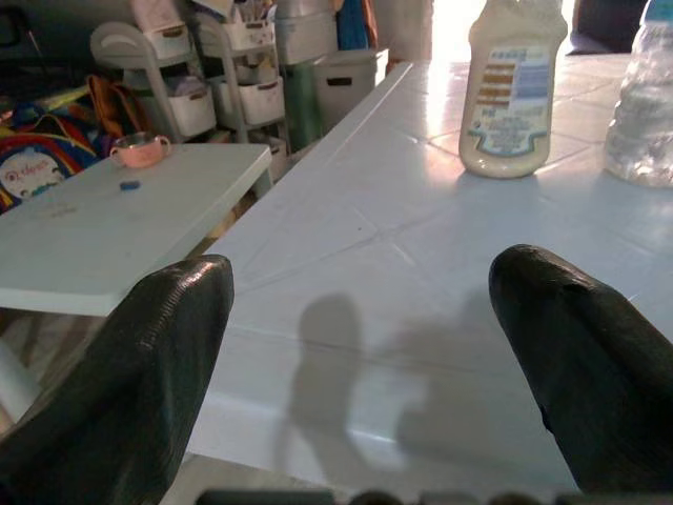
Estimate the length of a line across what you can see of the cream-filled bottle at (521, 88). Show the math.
Physical span ≈ 5.4 cm
Edges: (467, 82), (553, 92)
Span in pixels = sqrt((553 - 467)^2 + (92 - 82)^2) = 87 px
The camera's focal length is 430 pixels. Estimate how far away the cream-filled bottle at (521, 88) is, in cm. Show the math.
Distance from the camera = focal length * physical span / span in pixels = 430 * 5.4 / 87 = 26.7 cm
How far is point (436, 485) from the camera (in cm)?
13.3
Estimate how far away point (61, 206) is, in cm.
96.7
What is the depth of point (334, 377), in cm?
16.5
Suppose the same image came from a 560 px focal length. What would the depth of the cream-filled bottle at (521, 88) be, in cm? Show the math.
Distance from the camera = focal length * physical span / span in pixels = 560 * 5.4 / 87 = 34.8 cm
